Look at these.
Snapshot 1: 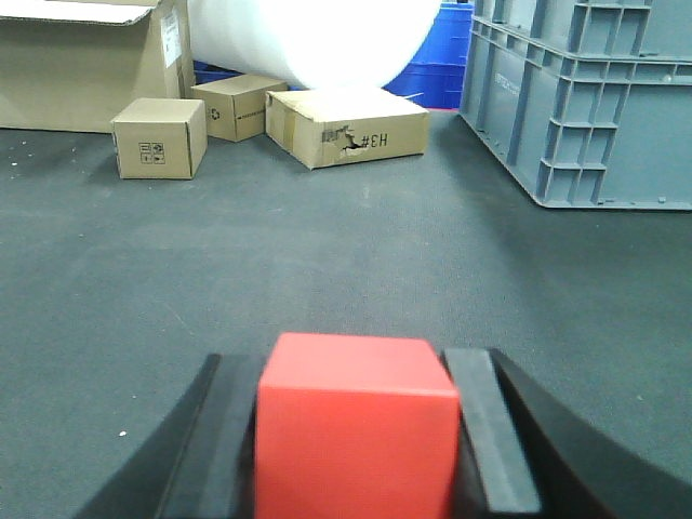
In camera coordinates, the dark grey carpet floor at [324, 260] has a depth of 67.6 cm.
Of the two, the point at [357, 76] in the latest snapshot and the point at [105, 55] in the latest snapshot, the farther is the point at [357, 76] in the latest snapshot.
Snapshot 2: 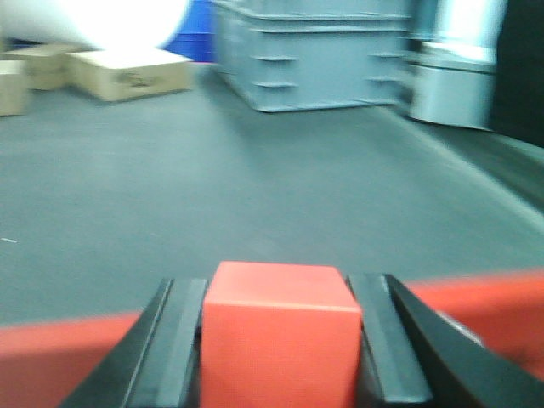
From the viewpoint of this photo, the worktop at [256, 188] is 72.0 cm away.
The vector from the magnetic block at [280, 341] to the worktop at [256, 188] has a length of 63.6 cm.
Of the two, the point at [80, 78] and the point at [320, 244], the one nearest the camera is the point at [320, 244].
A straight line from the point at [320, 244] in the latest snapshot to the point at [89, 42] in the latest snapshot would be 100.6 cm long.
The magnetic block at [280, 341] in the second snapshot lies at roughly 8.5 cm from the camera.
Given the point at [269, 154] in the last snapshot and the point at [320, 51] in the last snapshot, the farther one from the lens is the point at [320, 51] in the last snapshot.
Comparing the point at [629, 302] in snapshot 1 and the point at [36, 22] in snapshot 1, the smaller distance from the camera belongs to the point at [629, 302] in snapshot 1.
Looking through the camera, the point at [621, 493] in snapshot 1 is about 7.2 cm away.
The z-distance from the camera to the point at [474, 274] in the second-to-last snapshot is 65.7 cm.
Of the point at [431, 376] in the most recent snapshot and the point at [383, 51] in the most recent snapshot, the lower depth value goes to the point at [431, 376] in the most recent snapshot.
